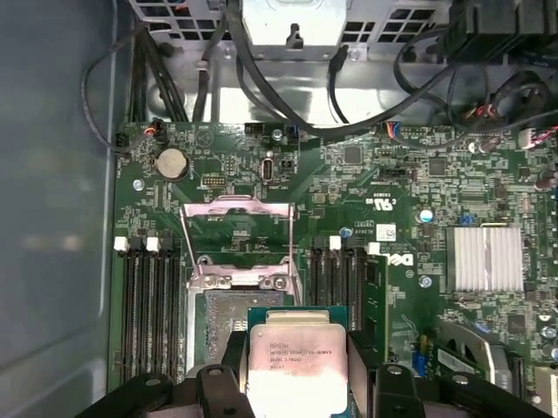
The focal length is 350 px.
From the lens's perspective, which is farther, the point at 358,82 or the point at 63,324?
the point at 358,82

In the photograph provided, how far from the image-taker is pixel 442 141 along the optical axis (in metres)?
0.238

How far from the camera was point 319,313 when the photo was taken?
161 millimetres

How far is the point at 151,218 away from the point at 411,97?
0.190 meters

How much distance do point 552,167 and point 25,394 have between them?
33.6 cm

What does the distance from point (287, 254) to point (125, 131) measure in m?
0.140

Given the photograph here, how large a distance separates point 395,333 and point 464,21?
0.609ft

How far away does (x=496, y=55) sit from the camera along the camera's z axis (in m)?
0.185

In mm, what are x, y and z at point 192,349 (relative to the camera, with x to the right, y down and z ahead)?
(-56, 90, 227)

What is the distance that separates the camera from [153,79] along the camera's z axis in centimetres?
25.7

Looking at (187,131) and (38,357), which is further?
(187,131)

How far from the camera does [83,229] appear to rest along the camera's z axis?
203 millimetres

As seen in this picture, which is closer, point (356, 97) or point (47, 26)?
point (47, 26)

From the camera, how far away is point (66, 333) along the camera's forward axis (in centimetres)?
18.8

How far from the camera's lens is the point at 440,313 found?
230 millimetres

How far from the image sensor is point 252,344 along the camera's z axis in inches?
6.00

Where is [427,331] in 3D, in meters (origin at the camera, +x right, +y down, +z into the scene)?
(0.100, 0.079, 0.229)

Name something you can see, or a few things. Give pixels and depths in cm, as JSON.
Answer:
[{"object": "cpu cover", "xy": [236, 208], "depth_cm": 23.1}]
